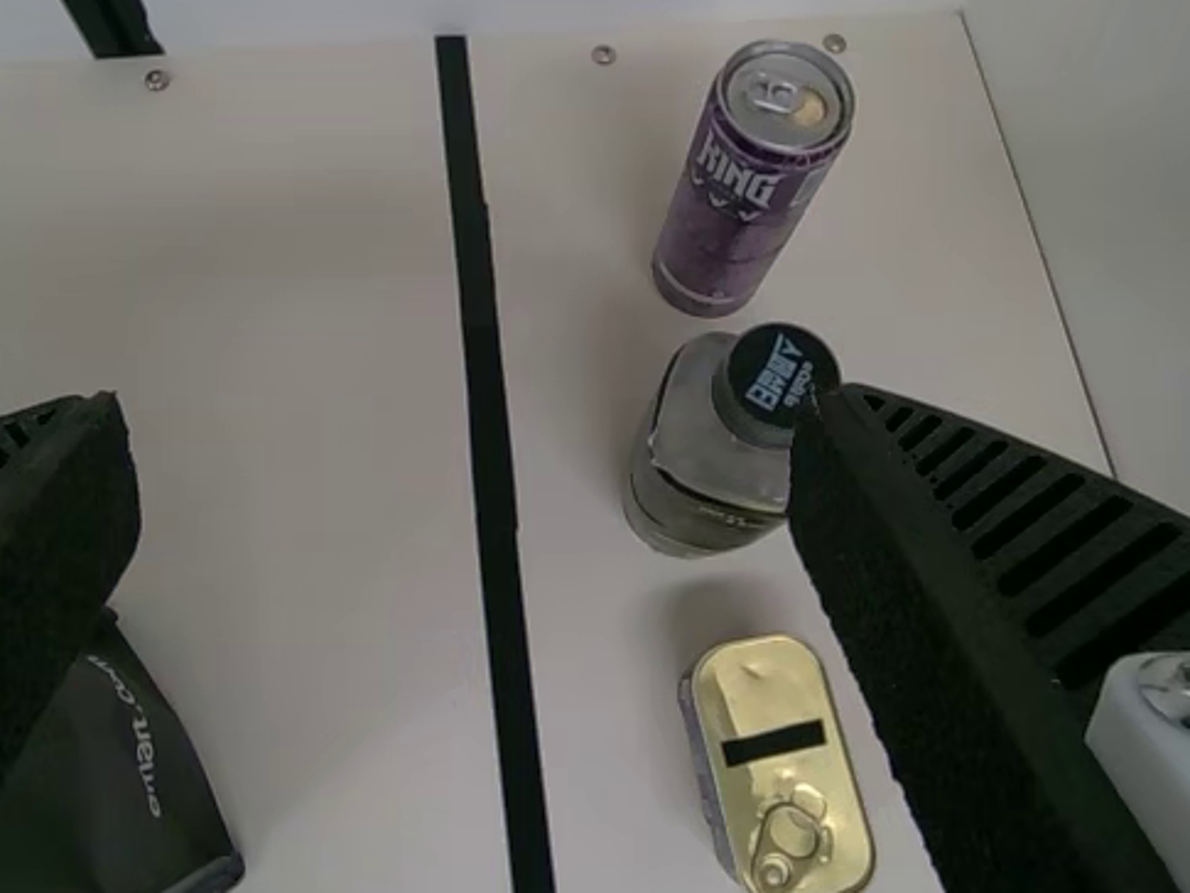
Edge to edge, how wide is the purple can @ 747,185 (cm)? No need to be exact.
roughly 5 cm
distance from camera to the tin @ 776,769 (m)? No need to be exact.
It's 0.38 m away.
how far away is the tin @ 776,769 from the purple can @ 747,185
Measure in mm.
Somewhere around 233 mm.
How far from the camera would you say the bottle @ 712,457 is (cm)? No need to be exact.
Its depth is about 34 cm.
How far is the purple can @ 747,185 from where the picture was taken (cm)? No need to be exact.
It's about 39 cm away.
